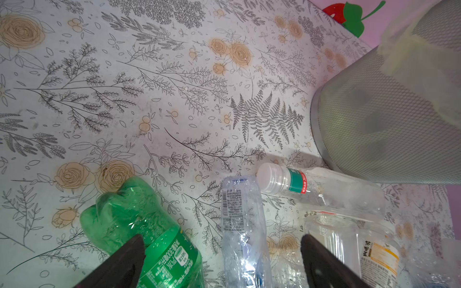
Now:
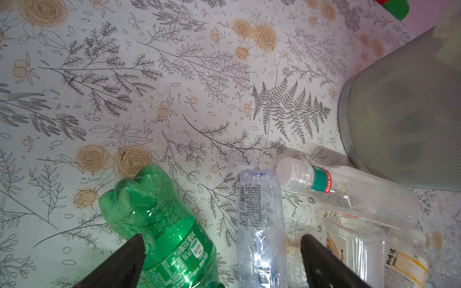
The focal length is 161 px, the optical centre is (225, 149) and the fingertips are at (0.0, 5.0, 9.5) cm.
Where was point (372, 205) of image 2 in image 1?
[346, 201]
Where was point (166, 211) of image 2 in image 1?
[150, 224]
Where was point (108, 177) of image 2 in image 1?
[89, 194]
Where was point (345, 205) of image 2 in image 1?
[320, 203]
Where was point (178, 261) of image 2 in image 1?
[163, 270]
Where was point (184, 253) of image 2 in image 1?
[169, 261]
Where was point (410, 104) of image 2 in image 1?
[367, 108]
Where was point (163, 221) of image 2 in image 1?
[146, 232]
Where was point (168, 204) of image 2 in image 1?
[152, 216]
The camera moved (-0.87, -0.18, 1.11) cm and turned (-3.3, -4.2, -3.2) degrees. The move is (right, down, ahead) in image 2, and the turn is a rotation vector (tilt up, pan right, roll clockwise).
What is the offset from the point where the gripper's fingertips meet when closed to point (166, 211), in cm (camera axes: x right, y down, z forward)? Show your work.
In image 1: (150, 224)
Lens distortion: small
Without the rotation = (150, 224) rotated by (3.3, 4.2, 3.2) degrees = (162, 207)
Disparity in x = 162 - 166 = -4 px, too small to triangulate
Estimated depth ≈ 14.4 cm
Right of the camera ≈ -5.2 cm
Down from the camera ≈ 5.2 cm
Offset = (right, down, depth) - fingertips = (-5.2, 5.2, 14.4) - (0.0, 5.0, 9.5) = (-5.2, 0.2, 4.9) cm
Between the fingers? no
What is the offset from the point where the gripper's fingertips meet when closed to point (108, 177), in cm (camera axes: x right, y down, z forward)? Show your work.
In image 1: (89, 194)
Lens distortion: small
Without the rotation = (89, 194) rotated by (3.3, 4.2, 3.2) degrees = (108, 175)
Disparity in y = 175 - 177 = -2 px, too small to triangulate
Estimated depth ≈ 17.5 cm
Right of the camera = (x - centre x) × depth / focal length = (108 - 225) × 17.5 / 161 = -12.7 cm
Down from the camera = (y - centre y) × depth / focal length = (177 - 149) × 17.5 / 161 = 3.0 cm
Offset = (right, down, depth) - fingertips = (-12.7, 3.0, 17.5) - (0.0, 5.0, 9.5) = (-12.7, -2.0, 8.0) cm
Between the fingers? no
